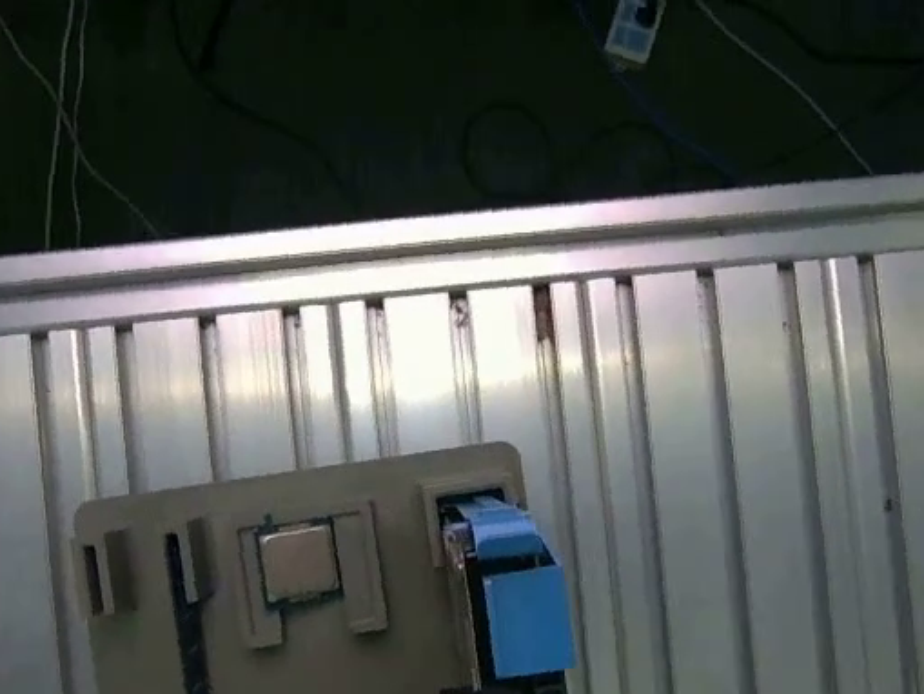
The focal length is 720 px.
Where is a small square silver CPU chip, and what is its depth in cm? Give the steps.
Position in the image: (298, 562)
Opposite edges: (294, 526), (304, 600)
Apparent span = sqrt((304 - 294)^2 + (600 - 526)^2) = 75 px
Physical span ≈ 3.3 cm
Distance from the camera = focal length * physical span / apparent span = 720 * 3.3 / 75 = 31.7 cm
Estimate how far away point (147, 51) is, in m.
1.18
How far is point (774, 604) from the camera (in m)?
0.34
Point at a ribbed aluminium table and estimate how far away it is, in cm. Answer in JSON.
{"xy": [761, 456], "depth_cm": 34.7}
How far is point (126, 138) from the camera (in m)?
1.18
